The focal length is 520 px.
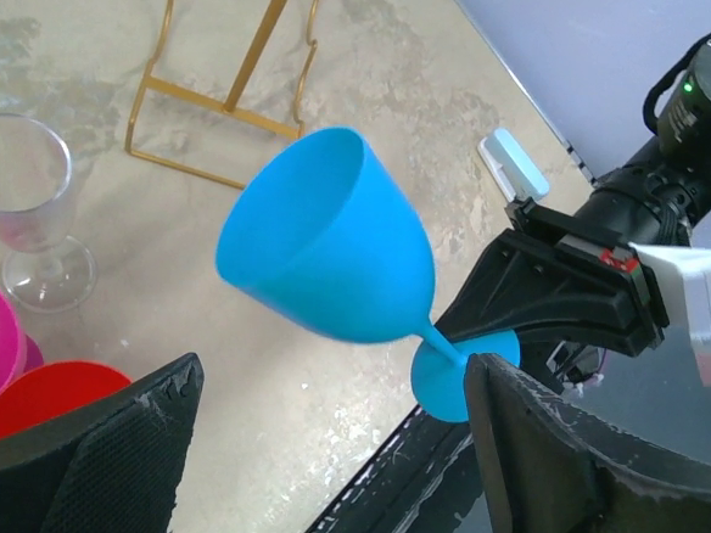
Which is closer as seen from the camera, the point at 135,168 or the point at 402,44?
the point at 135,168

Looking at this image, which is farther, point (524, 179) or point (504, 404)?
point (524, 179)

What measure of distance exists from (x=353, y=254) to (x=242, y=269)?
5.8 cm

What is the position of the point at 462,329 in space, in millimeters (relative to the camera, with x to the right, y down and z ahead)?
(67, 39, 325)

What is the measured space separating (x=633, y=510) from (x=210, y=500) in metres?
0.44

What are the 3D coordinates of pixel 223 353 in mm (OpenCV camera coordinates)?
(-120, 80, 480)

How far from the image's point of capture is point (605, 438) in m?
0.09

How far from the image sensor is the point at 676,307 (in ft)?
0.85

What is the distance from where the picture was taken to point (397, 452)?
0.52 metres

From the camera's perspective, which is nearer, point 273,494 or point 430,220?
point 273,494

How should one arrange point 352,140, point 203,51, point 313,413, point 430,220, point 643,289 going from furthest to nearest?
point 430,220 → point 203,51 → point 313,413 → point 643,289 → point 352,140

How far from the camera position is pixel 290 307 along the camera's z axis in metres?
0.22

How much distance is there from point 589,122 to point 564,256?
1.876 feet

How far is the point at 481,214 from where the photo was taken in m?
0.66

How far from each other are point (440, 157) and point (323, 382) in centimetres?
31.8

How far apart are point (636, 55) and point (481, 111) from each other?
0.21 metres

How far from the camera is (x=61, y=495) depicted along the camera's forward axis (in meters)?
0.08

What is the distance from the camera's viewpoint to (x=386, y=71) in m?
0.66

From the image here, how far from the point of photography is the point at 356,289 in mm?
214

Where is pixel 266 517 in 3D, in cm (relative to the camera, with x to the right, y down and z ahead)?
(-7.8, 22.0, 45.6)

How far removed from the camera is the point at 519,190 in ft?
2.19

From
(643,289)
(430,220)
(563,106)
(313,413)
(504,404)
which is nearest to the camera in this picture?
(504,404)

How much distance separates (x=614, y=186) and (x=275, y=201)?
19.8 centimetres
